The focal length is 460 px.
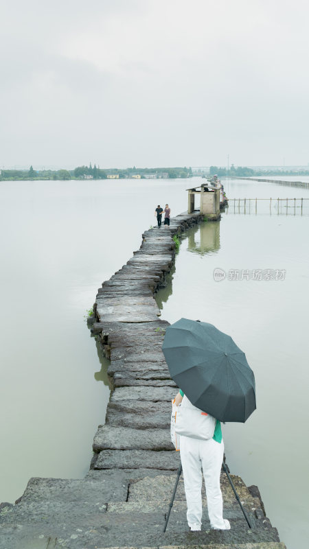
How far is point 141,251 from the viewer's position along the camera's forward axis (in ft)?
56.0

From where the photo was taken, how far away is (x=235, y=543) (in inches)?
115

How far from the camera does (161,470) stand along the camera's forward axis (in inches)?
177

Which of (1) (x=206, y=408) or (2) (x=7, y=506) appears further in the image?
(2) (x=7, y=506)

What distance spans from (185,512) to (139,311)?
6.21 metres

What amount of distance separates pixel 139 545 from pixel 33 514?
1.01 metres

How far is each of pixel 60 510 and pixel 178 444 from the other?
3.73 feet

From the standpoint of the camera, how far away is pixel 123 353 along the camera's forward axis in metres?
7.50

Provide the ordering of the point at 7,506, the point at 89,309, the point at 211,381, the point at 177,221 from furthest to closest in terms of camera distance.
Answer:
1. the point at 177,221
2. the point at 89,309
3. the point at 7,506
4. the point at 211,381

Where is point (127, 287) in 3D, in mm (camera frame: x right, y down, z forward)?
(-700, 328, 11750)

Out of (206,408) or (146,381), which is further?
(146,381)

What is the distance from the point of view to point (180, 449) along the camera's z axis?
3.22 metres

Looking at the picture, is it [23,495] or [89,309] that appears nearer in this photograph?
[23,495]

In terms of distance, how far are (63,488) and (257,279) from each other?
1157 cm

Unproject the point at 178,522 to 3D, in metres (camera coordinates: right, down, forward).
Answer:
(0.19, 1.89, 3.48)

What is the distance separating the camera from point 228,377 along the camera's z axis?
3.02 meters

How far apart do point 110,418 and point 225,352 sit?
299cm

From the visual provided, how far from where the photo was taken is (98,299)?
10.7 meters

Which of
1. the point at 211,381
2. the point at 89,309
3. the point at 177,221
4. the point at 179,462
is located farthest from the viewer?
the point at 177,221

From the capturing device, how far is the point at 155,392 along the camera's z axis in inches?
243

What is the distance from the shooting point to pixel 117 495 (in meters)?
3.95

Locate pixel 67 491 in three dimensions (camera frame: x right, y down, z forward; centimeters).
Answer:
(-77, 192, 403)

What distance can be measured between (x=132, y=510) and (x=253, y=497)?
1100 millimetres
